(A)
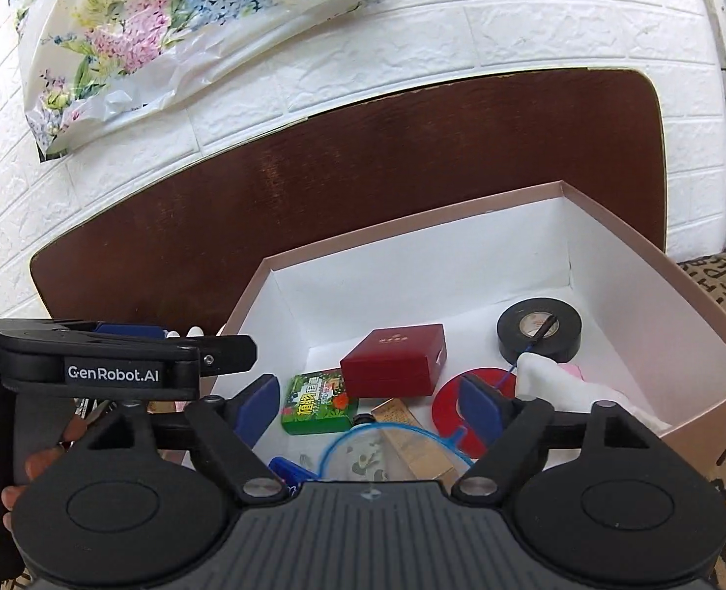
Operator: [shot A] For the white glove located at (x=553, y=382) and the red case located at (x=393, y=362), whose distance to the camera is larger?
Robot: It's the red case.
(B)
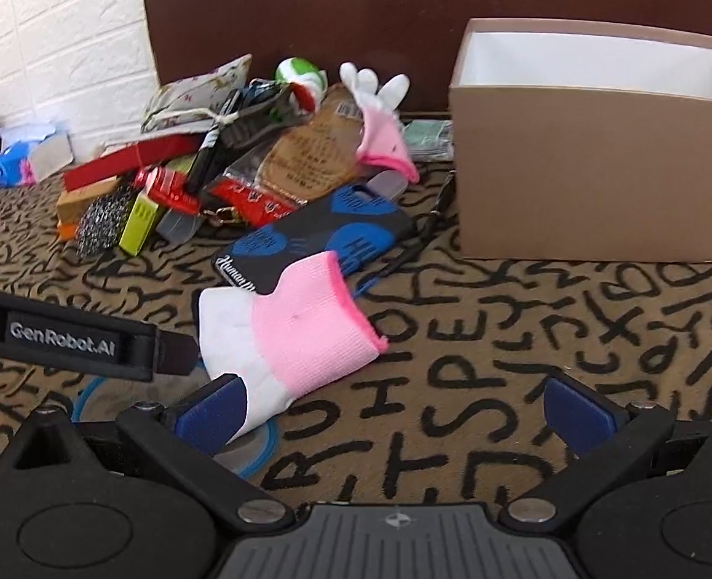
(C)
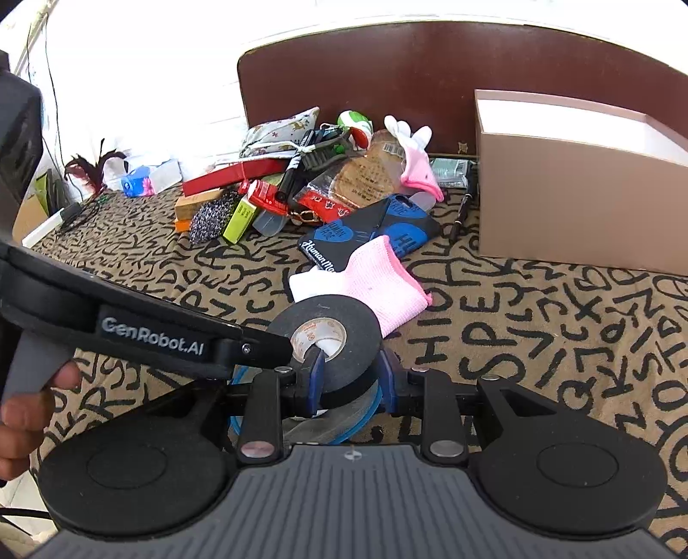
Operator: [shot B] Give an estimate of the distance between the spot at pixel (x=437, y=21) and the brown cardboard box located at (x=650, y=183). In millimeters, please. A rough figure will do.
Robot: Around 320 millimeters, point to point.
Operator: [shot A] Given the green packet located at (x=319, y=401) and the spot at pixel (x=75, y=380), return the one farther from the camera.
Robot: The green packet located at (x=319, y=401), I'd say.
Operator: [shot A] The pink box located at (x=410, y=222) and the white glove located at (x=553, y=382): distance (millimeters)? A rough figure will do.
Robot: I'd say 196 millimeters.
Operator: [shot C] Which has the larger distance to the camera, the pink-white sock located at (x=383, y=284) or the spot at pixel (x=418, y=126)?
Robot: The spot at pixel (x=418, y=126) sits farther back.
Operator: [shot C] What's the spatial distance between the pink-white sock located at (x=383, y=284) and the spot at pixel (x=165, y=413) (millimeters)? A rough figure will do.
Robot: I'd say 177 millimeters.
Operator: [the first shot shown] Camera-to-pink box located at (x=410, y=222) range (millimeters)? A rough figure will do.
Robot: I'd estimate 331 millimeters.
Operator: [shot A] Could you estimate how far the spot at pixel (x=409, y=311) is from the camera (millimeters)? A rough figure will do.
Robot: Estimated at 376 millimeters.
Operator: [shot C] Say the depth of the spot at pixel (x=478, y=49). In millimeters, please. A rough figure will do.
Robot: Its depth is about 364 millimeters.
